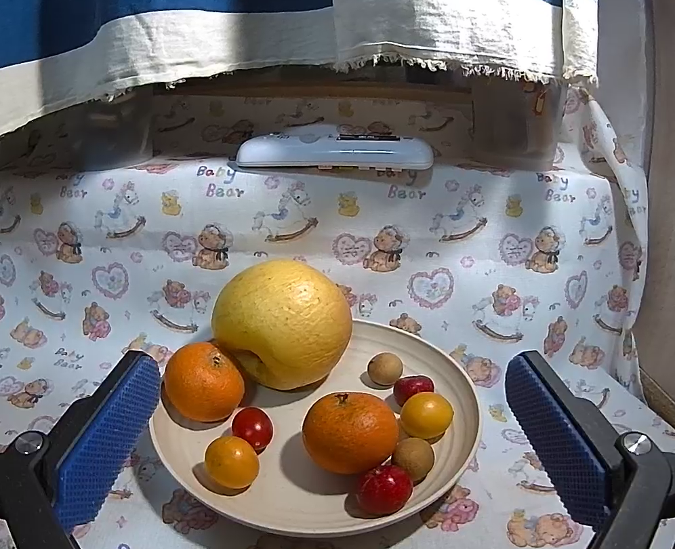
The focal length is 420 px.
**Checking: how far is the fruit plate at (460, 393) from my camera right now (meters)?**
approx. 0.252 m

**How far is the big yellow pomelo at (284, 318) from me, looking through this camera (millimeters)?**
approx. 235 mm

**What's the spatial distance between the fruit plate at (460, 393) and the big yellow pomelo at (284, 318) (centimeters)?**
approx. 12.2 cm

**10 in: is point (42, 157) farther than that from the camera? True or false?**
true

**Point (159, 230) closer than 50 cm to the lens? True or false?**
true

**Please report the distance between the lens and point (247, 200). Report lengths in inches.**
approx. 11.5 in

